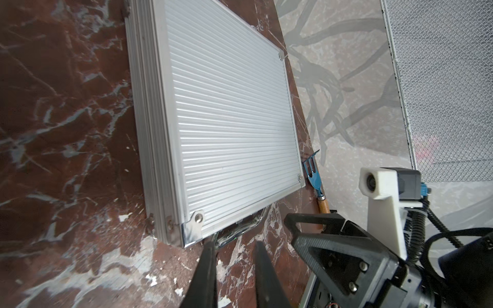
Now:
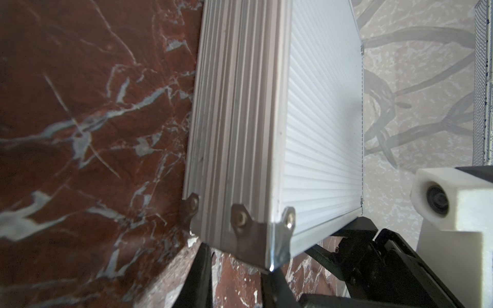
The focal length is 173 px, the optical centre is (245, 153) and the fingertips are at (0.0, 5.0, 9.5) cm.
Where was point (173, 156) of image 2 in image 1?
[98, 156]
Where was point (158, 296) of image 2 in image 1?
[94, 256]
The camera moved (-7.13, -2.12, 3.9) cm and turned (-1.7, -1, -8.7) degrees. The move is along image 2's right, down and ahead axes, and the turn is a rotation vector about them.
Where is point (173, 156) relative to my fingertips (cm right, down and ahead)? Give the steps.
Same point in image 1: (98, 156)
Lens distortion: small
With the camera's turn undone = (98, 156) rotated by (1.7, 1, 8.7) degrees = (104, 129)
Shift in x = 104 − 173 = -69 px
Pixels from centre = 104 − 245 = -141 px
Depth = (focal length × move right − pixels from centre × move ahead) / shift = (173 × (-7.13) − (-141) × 3.9) / (-69) = (-1233.49 − (-549.9)) / (-69) = -683.59 / (-69) = 9.9 cm
Right of the camera = (x − centre x) × depth / focal length = (173 − 245) × 9.9 / 173 = -4.1 cm
Down from the camera = (y − centre y) × depth / focal length = (156 − 153) × 9.9 / 173 = 0.2 cm
Offset = (right, down, depth) − fingertips = (-4.1, 0.2, 9.9) − (0.0, 5.0, 9.5) = (-4.1, -4.8, 0.4) cm
Would closing now pinch that exact spot? no
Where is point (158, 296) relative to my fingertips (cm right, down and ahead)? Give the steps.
Same point in image 1: (94, 256)
Lens distortion: small
With the camera's turn undone = (94, 256) rotated by (1.7, 1, 8.7) degrees = (88, 225)
Shift in y = 225 − 296 = -71 px
Pixels from centre = 225 − 153 = 72 px
Depth = (focal length × move down − pixels from centre × move ahead) / shift = (173 × (-2.12) − 72 × 3.9) / (-71) = (-366.76 − 280.8) / (-71) = -647.56 / (-71) = 9.1 cm
Right of the camera ≈ -4.6 cm
Down from the camera ≈ 7.1 cm
Offset = (right, down, depth) − fingertips = (-4.6, 7.1, 9.1) − (0.0, 5.0, 9.5) = (-4.6, 2.1, -0.4) cm
Would closing now pinch that exact spot? maybe
